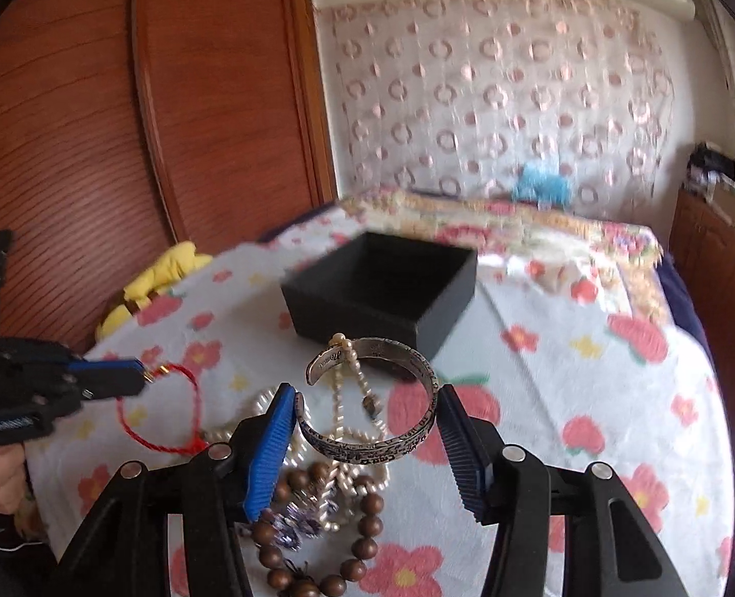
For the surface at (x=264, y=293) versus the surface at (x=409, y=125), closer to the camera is the surface at (x=264, y=293).
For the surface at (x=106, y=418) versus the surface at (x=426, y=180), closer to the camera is the surface at (x=106, y=418).
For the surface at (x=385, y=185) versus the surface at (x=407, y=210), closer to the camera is the surface at (x=407, y=210).
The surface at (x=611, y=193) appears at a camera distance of 1.42 meters.
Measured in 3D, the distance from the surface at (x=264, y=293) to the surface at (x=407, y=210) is 1.07 meters.
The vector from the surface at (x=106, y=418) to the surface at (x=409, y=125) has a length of 2.17 meters.
